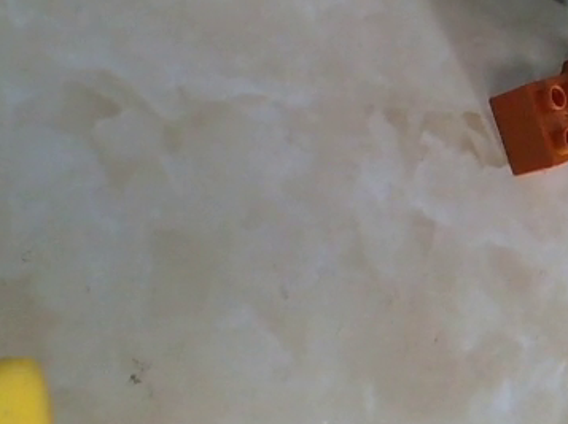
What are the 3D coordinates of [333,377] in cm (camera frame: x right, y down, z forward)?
(1.4, 4.7, 18.2)

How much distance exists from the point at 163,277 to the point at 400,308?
0.075 meters

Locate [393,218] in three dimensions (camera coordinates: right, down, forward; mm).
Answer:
(36, 2, 200)

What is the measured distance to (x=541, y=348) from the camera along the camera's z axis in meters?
0.223

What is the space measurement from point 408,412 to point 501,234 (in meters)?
0.074

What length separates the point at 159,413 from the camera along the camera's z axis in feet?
0.520

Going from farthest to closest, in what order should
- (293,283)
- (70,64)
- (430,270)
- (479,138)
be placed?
(479,138)
(430,270)
(293,283)
(70,64)

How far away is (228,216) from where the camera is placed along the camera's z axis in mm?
174

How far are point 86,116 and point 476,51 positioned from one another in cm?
14.5

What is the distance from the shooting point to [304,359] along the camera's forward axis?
0.585 feet

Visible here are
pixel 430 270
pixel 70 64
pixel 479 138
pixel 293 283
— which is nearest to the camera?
pixel 70 64

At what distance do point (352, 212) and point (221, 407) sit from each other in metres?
0.067

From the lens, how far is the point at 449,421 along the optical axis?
0.199 meters

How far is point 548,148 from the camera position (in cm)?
21.3

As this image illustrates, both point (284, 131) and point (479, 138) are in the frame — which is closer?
point (284, 131)

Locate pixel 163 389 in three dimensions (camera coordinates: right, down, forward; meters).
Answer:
(-0.029, 0.043, 0.160)

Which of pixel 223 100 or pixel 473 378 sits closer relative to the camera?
pixel 223 100

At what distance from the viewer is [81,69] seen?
161mm

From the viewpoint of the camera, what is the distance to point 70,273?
0.504 ft

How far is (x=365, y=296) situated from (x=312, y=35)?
83mm

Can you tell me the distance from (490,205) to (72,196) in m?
0.142

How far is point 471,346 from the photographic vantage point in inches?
8.18

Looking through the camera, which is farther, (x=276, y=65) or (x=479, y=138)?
(x=479, y=138)
